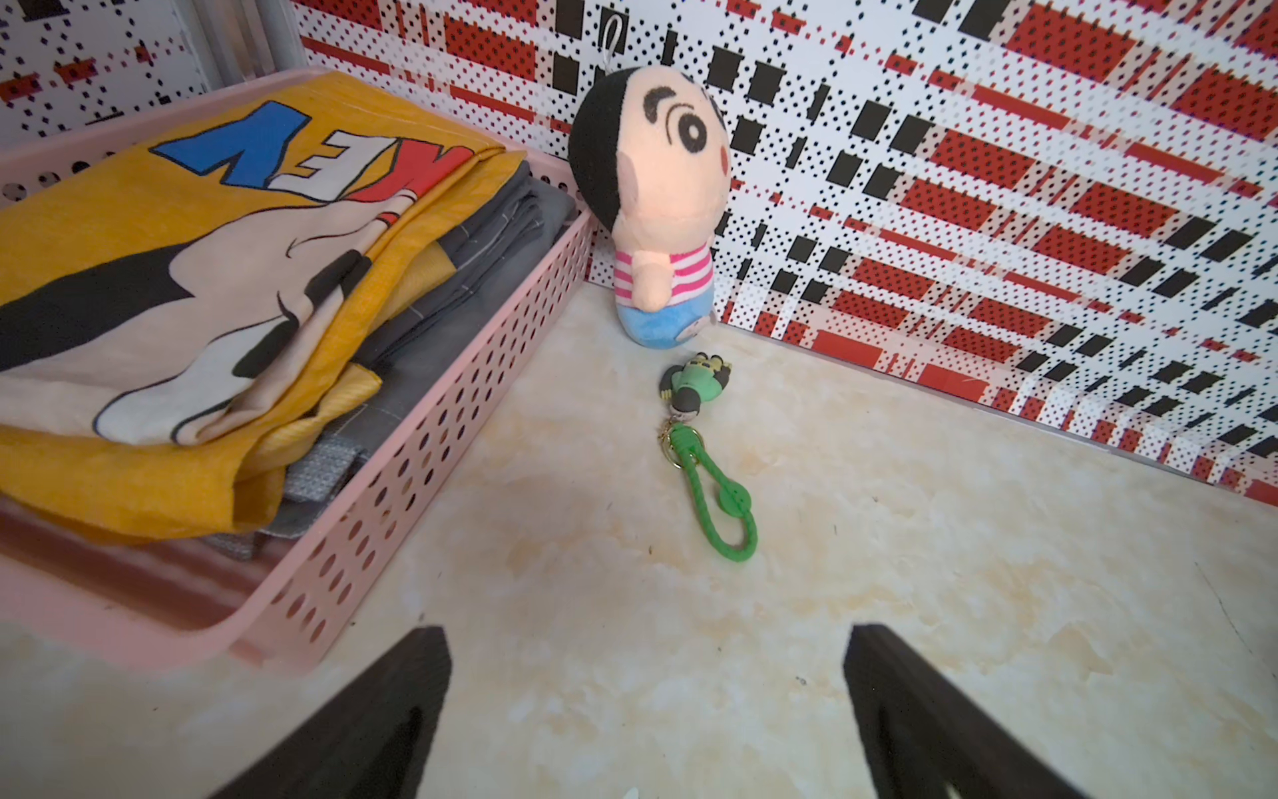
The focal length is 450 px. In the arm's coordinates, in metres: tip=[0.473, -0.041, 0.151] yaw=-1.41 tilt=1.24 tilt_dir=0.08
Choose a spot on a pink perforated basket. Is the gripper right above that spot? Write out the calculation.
Pink perforated basket: at (157, 625)
Going straight down, the gripper lands at: (569, 754)
Error right in the image ≈ -0.125 m
Error up in the image ≈ 0.013 m
Image right, in the arm's axes = (cos(yaw), sin(yaw)) = (cos(-1.41), sin(-1.41)) = (0.160, -0.987)
Image up, in the arm's axes = (-sin(yaw), cos(yaw)) = (0.987, 0.160)
Move = error right * image right + error up * image up = -0.125 * (0.160, -0.987) + 0.013 * (0.987, 0.160) = (-0.007, 0.125) m
Goal = tip + move = (0.473, -0.041) + (-0.007, 0.125) = (0.466, 0.084) m
Length of the move = sqrt((-0.007)^2 + 0.125^2) = 0.125 m
Lined up (within 0.02 m)? 0.125 >= 0.02, so no
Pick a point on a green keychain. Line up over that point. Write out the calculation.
Green keychain: at (694, 381)
Going straight down, the gripper lands at: (569, 754)
Error right in the image ≈ 0.064 m
Error up in the image ≈ 0.203 m
Image right, in the arm's axes = (cos(yaw), sin(yaw)) = (cos(-1.41), sin(-1.41)) = (0.160, -0.987)
Image up, in the arm's axes = (-sin(yaw), cos(yaw)) = (0.987, 0.160)
Move = error right * image right + error up * image up = 0.064 * (0.160, -0.987) + 0.203 * (0.987, 0.160) = (0.211, -0.031) m
Goal = tip + move = (0.473, -0.041) + (0.211, -0.031) = (0.684, -0.072) m
Length of the move = sqrt(0.211^2 + (-0.031)^2) = 0.213 m
Lined up before the move (within 0.02 m)? 0.213 >= 0.02, so no
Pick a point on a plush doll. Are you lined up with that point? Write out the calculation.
Plush doll: at (649, 137)
Going straight down, the gripper lands at: (569, 754)
Error right in the image ≈ 0.000 m
Error up in the image ≈ 0.242 m
Image right, in the arm's axes = (cos(yaw), sin(yaw)) = (cos(-1.41), sin(-1.41)) = (0.160, -0.987)
Image up, in the arm's axes = (-sin(yaw), cos(yaw)) = (0.987, 0.160)
Move = error right * image right + error up * image up = 0.000 * (0.160, -0.987) + 0.242 * (0.987, 0.160) = (0.239, 0.039) m
Goal = tip + move = (0.473, -0.041) + (0.239, 0.039) = (0.712, -0.002) m
Length of the move = sqrt(0.239^2 + 0.039^2) = 0.242 m
Lined up (within 0.02 m)? 0.242 >= 0.02, so no
